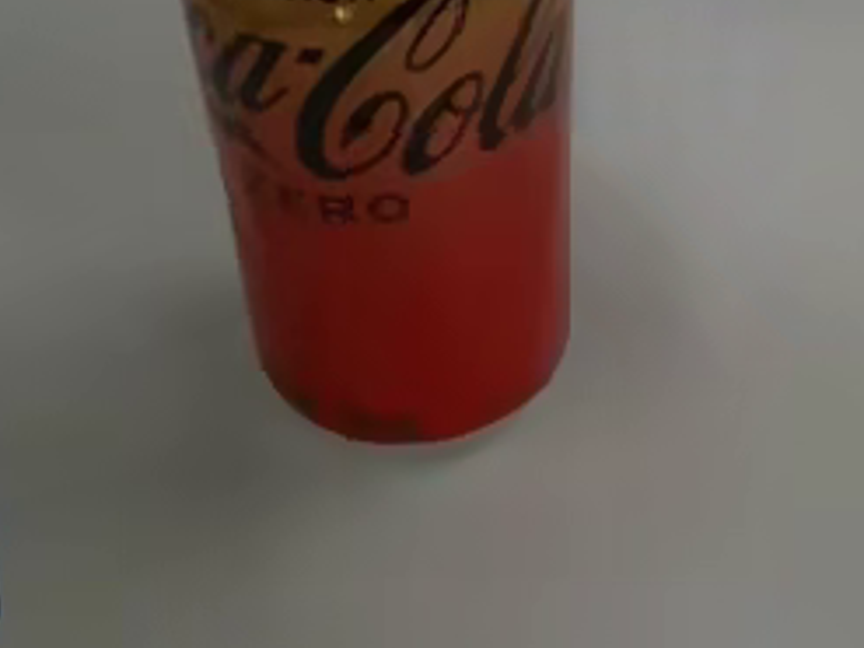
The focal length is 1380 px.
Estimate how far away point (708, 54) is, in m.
0.368
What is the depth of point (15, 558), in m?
0.248
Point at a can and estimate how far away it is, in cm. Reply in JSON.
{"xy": [383, 89], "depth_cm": 20.7}
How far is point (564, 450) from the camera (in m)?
0.268
